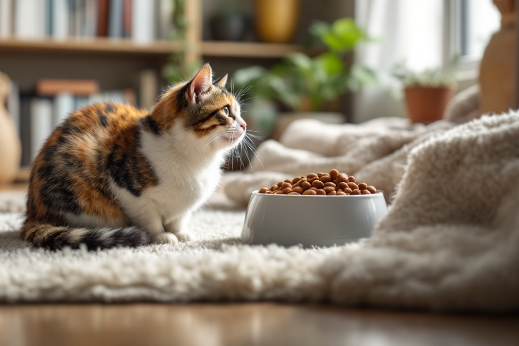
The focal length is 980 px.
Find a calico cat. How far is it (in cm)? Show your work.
Position in the image: (133, 169)
Edge pixels: (20, 231), (238, 109)
Apparent size = sqrt((238 - 20)^2 + (231 - 109)^2) = 250 px
True size ≈ 33.6 cm
Depth = focal length * true size / apparent size = 980 * 33.6 / 250 = 131.7 cm
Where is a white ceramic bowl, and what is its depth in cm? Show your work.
Position in the image: (311, 219)
Edge pixels: (244, 224), (386, 213)
Apparent size = sqrt((386 - 244)^2 + (224 - 213)^2) = 142 px
True size ≈ 18.2 cm
Depth = focal length * true size / apparent size = 980 * 18.2 / 142 = 125.6 cm
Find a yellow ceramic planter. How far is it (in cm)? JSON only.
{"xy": [276, 15], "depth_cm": 238.8}
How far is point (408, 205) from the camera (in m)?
1.185
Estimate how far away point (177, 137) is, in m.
1.313
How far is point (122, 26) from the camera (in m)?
2.318
